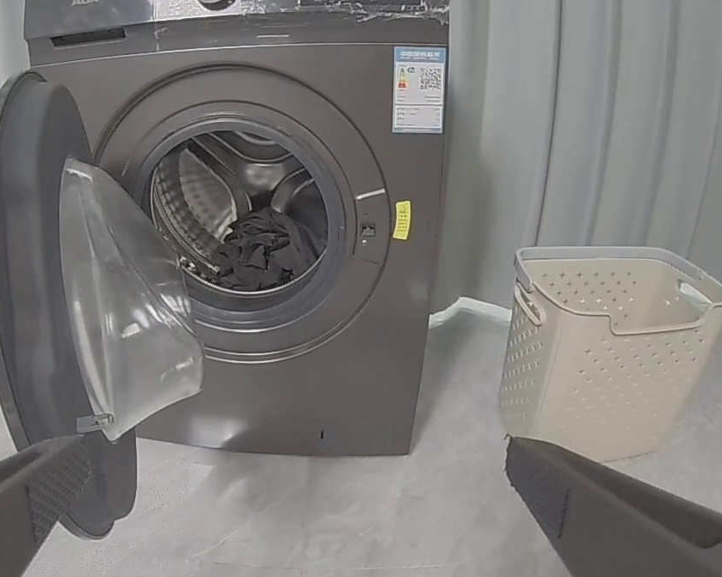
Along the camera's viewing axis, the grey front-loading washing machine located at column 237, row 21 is four hundred seventy-seven millimetres out.
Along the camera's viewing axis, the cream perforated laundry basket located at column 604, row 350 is seven hundred four millimetres out.
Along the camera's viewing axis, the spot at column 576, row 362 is seven hundred sixteen millimetres out.
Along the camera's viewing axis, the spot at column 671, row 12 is nine hundred seventy-three millimetres out.
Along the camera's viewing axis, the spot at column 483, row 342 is one thousand two hundred twenty-three millimetres out.
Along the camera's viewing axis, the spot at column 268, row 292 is seven hundred fifty millimetres out.
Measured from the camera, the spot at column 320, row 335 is seven hundred seven millimetres away.
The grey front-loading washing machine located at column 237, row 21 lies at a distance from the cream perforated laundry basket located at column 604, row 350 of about seven hundred thirty-four millimetres.
